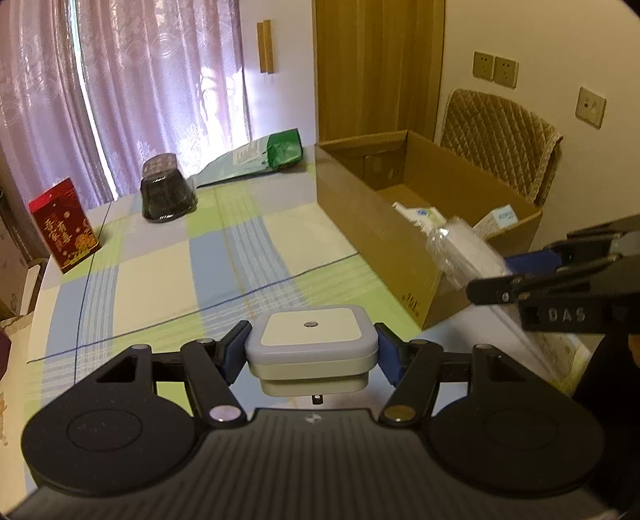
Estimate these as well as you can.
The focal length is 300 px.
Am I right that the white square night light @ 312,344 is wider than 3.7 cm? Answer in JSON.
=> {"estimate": true}
